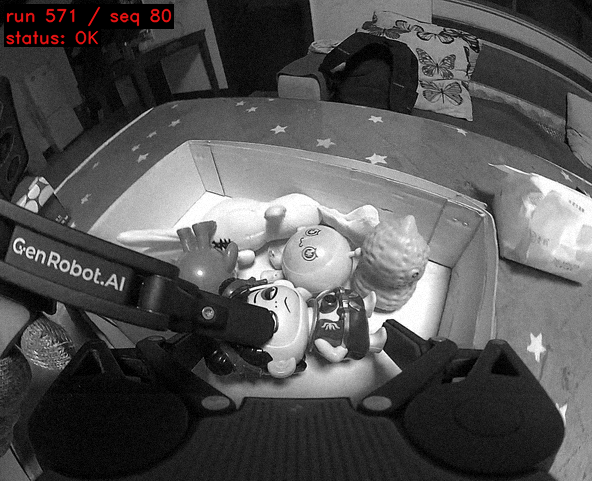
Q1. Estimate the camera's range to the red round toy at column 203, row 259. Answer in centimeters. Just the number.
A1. 18.2

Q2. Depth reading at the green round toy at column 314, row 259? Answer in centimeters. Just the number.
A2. 17.1

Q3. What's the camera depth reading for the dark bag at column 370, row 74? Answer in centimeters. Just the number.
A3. 91.8

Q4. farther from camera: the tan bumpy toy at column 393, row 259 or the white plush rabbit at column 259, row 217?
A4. white plush rabbit

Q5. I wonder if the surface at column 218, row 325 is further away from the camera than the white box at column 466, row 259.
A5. no

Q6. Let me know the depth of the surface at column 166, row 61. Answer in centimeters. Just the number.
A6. 199.3

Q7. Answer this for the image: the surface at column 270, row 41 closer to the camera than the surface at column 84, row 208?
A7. no

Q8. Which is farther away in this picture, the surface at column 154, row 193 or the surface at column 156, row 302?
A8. surface at column 154, row 193

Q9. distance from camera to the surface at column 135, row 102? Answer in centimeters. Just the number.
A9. 290.4

